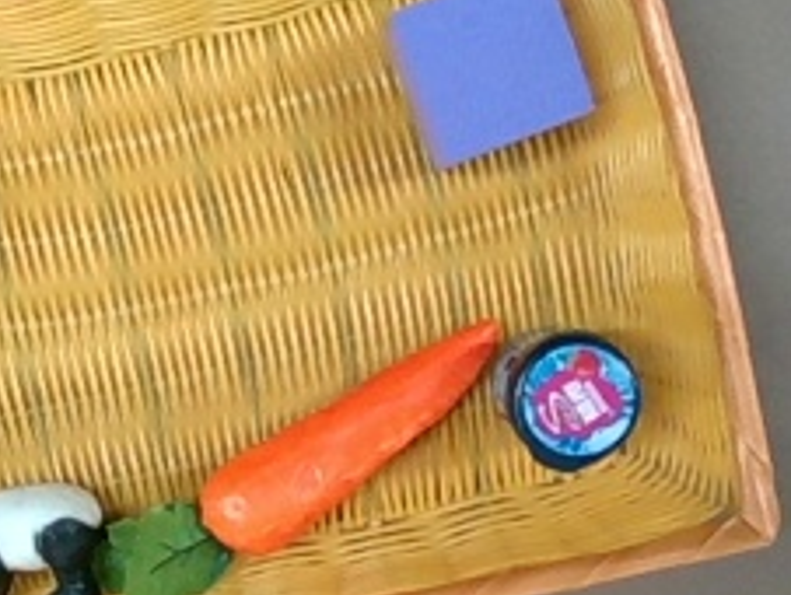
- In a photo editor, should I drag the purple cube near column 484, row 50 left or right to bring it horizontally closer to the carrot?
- left
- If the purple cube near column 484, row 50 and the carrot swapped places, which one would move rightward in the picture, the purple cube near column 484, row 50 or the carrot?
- the carrot
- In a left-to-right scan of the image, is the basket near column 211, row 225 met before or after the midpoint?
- before
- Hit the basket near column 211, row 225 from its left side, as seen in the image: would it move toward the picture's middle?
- yes
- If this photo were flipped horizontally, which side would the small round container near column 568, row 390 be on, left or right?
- left
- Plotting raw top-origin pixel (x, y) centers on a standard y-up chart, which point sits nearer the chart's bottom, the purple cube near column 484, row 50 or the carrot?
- the purple cube
